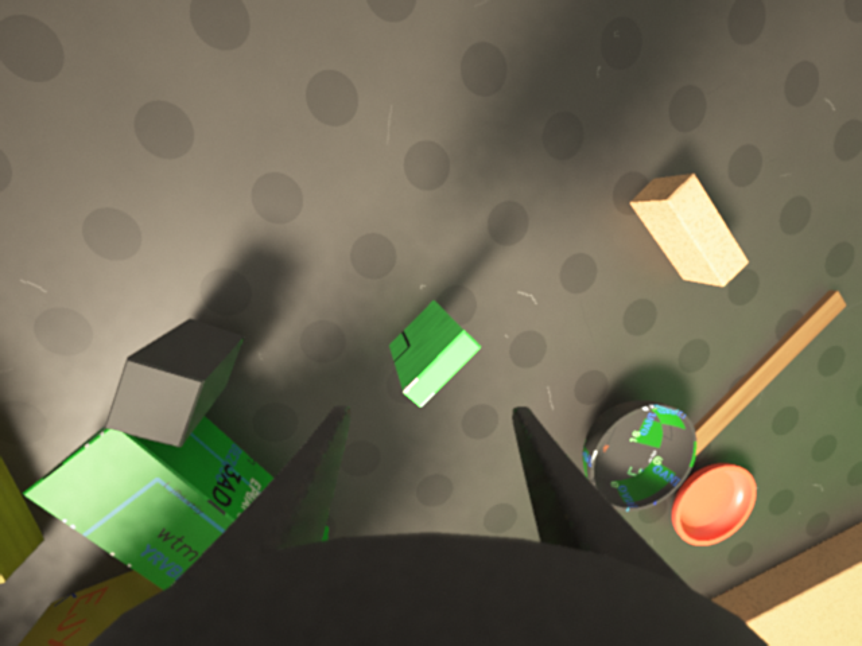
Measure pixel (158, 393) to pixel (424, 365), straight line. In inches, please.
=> 3.6
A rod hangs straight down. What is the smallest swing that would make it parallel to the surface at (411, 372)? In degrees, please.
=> 0
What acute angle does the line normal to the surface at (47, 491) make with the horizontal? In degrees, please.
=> 90
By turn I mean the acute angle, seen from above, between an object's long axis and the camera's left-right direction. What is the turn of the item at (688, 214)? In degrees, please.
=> 46
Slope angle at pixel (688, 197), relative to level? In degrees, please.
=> 0
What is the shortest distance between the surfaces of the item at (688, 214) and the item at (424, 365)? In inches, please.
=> 4.4
